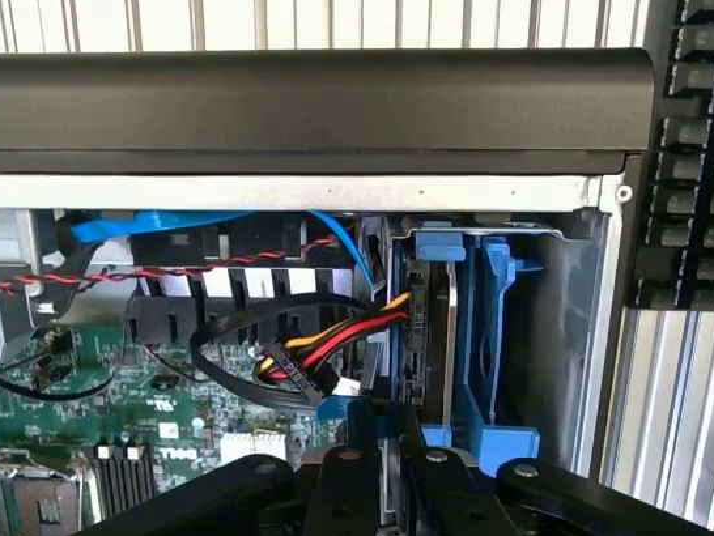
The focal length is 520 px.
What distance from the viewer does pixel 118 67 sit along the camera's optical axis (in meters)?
0.157

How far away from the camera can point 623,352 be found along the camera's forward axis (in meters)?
0.357

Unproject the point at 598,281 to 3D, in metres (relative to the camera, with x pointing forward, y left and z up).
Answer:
(0.170, -0.079, -0.005)

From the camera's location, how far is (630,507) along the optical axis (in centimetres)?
8.9

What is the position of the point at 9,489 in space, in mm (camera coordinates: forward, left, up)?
(364, 255, -163)

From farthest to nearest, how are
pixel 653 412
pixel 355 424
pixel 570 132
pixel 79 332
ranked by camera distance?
pixel 653 412 > pixel 79 332 > pixel 570 132 > pixel 355 424

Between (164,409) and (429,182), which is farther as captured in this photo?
(164,409)

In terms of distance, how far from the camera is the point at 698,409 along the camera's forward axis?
0.366 metres

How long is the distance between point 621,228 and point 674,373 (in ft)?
0.836

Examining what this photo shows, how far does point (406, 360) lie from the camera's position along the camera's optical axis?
0.193 m

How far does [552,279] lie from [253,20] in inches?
9.26

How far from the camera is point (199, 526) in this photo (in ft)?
0.277

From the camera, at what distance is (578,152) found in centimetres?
15.7

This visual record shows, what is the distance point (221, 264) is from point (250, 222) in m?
0.025

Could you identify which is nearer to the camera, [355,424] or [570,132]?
[355,424]

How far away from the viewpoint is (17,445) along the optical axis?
1.181ft

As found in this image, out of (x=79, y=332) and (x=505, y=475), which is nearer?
(x=505, y=475)

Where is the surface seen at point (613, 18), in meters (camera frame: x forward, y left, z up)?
(0.311, -0.154, 0.149)

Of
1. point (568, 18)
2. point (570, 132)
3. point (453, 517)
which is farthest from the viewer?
point (568, 18)

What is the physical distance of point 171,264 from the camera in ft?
0.782

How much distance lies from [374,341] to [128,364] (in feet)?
0.619

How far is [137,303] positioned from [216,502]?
0.610 ft

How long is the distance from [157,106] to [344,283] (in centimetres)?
11.7
